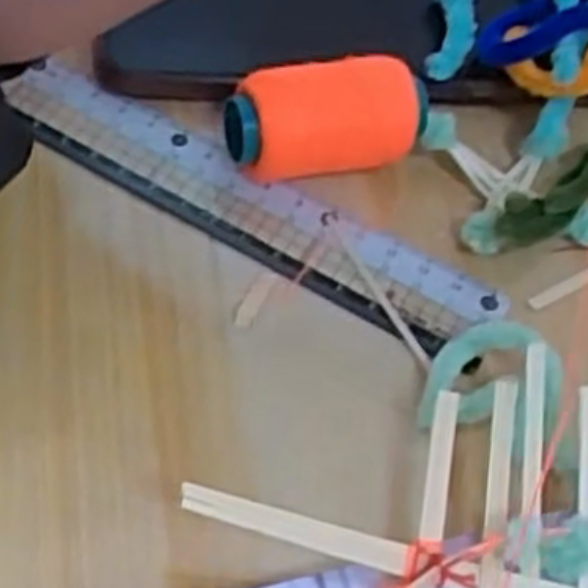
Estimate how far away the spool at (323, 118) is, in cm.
30.5
